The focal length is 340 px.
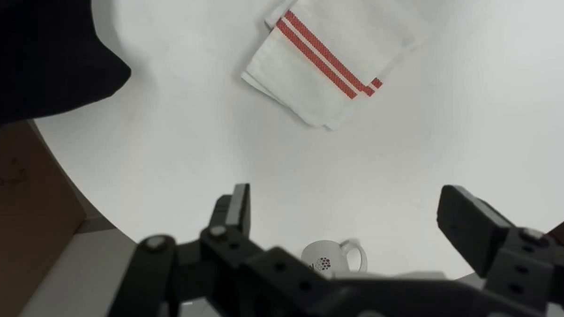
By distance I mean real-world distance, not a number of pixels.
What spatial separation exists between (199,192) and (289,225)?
16.6 centimetres

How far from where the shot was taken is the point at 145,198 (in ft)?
1.881

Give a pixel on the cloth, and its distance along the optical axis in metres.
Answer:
(39, 59), 0.366 metres

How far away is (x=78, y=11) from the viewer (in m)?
0.394

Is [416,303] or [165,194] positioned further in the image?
[165,194]

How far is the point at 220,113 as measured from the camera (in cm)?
49.5

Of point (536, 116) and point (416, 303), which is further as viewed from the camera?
point (536, 116)

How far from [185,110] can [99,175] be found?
0.630 ft

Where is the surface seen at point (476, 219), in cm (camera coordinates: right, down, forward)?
(7.5, 2.4, 13.4)

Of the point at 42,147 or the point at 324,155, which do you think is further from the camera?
the point at 42,147

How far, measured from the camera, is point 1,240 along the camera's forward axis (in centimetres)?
115.4

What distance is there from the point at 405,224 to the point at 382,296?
548 mm

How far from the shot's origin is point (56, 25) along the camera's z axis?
37.4 centimetres

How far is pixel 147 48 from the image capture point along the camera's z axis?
45.0 cm

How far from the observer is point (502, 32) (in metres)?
0.440

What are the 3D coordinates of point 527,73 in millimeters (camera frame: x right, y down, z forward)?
(331, -115, 468)

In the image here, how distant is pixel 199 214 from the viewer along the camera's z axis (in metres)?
0.588

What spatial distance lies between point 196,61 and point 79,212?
143.5 centimetres
